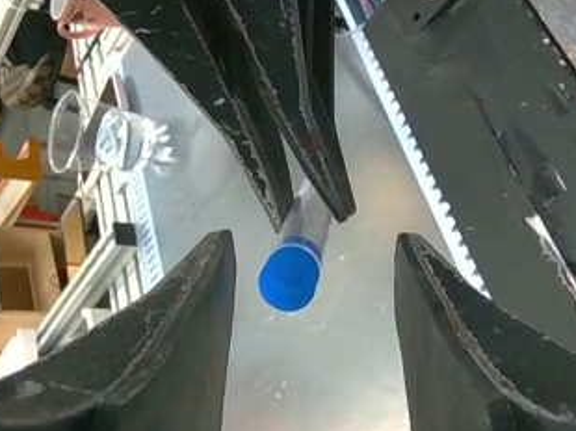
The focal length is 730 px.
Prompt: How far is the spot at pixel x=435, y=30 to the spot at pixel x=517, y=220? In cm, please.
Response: 14.9 centimetres

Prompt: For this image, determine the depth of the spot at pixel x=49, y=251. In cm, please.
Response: 283.0 centimetres

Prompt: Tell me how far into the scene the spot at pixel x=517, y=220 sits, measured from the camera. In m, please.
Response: 0.423 metres

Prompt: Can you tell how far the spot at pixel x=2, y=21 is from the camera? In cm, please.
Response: 133.0 centimetres

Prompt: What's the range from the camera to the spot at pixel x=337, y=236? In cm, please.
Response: 55.2 centimetres

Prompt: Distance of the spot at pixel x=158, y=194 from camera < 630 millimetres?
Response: no

